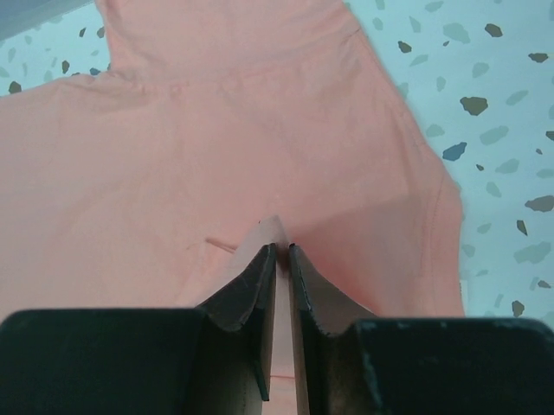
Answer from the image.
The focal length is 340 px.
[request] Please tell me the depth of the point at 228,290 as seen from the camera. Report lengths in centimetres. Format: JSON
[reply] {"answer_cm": 9.3}
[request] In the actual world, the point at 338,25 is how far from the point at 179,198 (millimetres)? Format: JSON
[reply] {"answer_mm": 199}
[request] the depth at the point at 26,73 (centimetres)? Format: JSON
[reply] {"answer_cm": 33.3}
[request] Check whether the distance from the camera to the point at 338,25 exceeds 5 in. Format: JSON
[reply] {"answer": true}
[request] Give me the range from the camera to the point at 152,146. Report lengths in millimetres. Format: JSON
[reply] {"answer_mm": 306}
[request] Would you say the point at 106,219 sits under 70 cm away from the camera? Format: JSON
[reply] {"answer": true}
